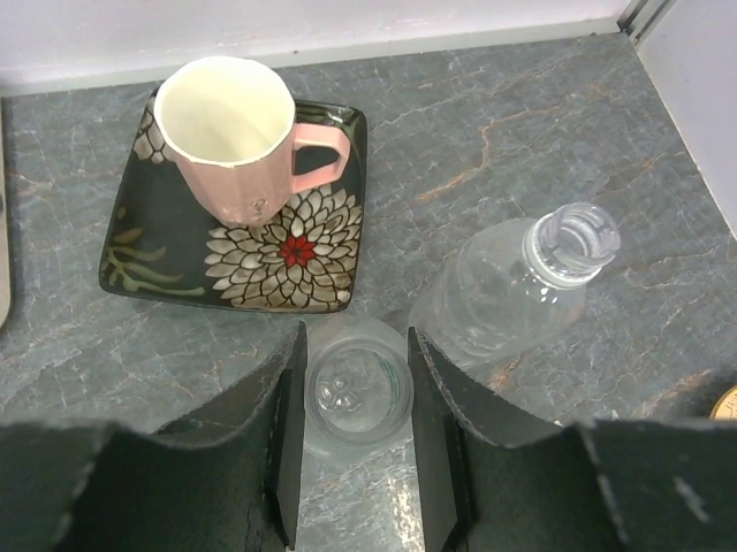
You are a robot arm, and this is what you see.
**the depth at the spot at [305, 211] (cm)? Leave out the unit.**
38.0

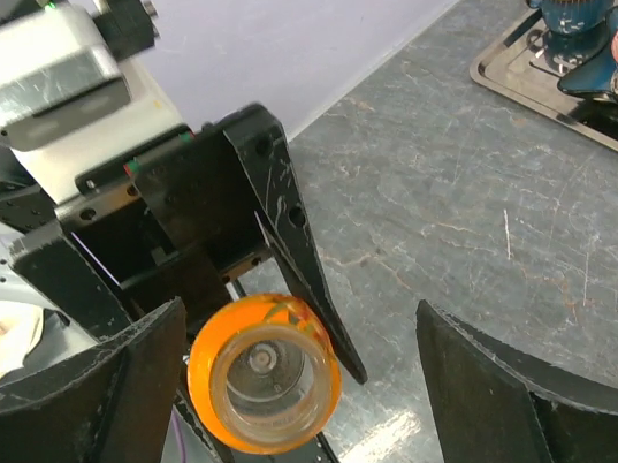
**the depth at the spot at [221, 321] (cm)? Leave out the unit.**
17.2

